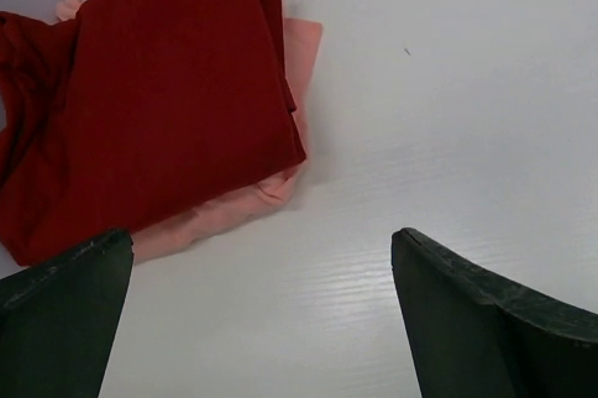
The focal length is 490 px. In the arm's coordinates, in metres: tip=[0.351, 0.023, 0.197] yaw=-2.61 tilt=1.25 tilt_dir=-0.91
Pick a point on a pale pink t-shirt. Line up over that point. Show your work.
Pale pink t-shirt: at (225, 213)
Going straight down, the gripper lands at: (377, 295)
Gap right in the picture ~ -0.096 m
Gap up in the picture ~ 0.058 m
Picture right, in the arm's axes = (cos(yaw), sin(yaw)) = (cos(-2.61), sin(-2.61)) = (-0.862, -0.507)
Picture up, in the arm's axes = (-sin(yaw), cos(yaw)) = (0.507, -0.862)
Move = gap right * picture right + gap up * picture up = -0.096 * (-0.862, -0.507) + 0.058 * (0.507, -0.862) = (0.112, -0.001) m
Goal = tip + move = (0.351, 0.023) + (0.112, -0.001) = (0.463, 0.022) m
Length of the move = sqrt(0.112**2 + (-0.001)**2) = 0.112 m
Lined up to begin with (within 0.02 m)? 0.112 >= 0.02, so no
